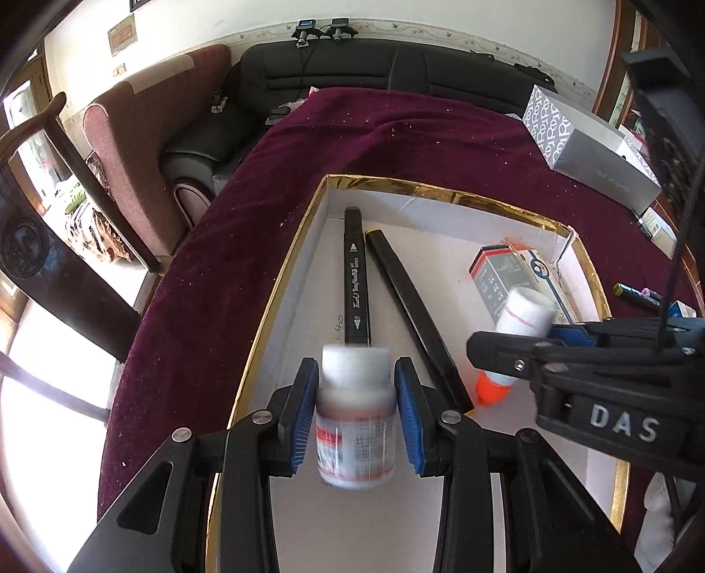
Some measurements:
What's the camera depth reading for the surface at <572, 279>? Estimated at 17.7 centimetres.
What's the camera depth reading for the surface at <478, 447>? Estimated at 6.1 centimetres.
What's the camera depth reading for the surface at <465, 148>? Estimated at 31.1 centimetres.
